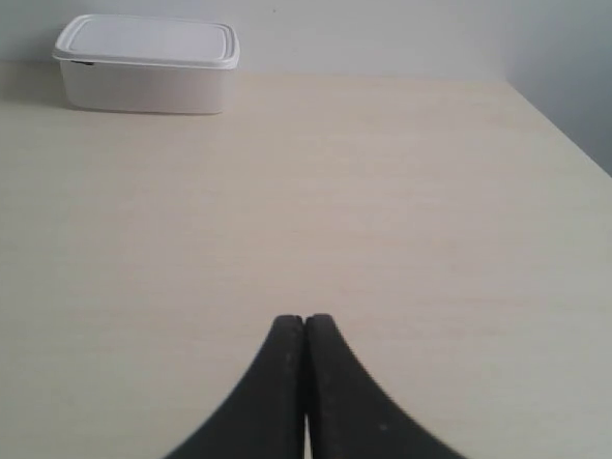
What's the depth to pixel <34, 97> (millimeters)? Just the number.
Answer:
551
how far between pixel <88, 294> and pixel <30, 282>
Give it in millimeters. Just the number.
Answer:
42
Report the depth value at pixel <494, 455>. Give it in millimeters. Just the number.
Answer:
295
